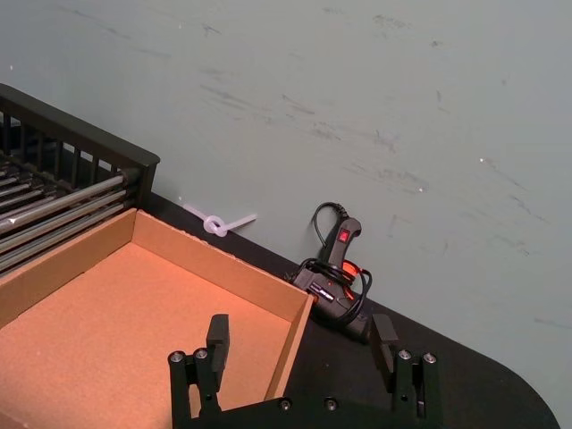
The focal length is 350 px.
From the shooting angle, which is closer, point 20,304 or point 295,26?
point 20,304

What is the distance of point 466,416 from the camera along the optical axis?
0.330m

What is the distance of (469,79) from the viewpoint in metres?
0.327

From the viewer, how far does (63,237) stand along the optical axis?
28.0 centimetres

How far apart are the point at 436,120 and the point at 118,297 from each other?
13.44 inches

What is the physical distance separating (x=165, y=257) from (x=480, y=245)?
337 mm

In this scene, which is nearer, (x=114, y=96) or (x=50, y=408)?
(x=50, y=408)

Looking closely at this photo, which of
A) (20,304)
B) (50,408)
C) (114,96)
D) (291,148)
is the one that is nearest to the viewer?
(50,408)

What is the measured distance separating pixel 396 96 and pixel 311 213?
0.520 ft

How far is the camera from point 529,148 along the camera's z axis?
1.095 ft

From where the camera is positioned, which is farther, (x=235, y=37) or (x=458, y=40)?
(x=235, y=37)

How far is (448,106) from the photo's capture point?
0.340 meters

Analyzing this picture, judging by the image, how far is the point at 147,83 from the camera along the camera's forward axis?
42.3cm

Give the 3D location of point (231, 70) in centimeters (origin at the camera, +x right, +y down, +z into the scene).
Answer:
(-6.3, -16.5, 38.7)

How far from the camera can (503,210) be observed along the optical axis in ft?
1.183

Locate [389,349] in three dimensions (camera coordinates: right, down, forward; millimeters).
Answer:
(46, 60, 161)

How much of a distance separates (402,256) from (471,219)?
0.084m

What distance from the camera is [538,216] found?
1.159ft

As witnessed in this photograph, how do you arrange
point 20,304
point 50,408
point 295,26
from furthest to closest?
point 295,26 > point 20,304 > point 50,408

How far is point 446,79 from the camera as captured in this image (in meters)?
0.332

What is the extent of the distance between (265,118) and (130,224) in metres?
0.185

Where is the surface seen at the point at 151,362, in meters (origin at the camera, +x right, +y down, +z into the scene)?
(-0.103, 0.107, 0.263)

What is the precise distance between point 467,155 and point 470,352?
0.782ft
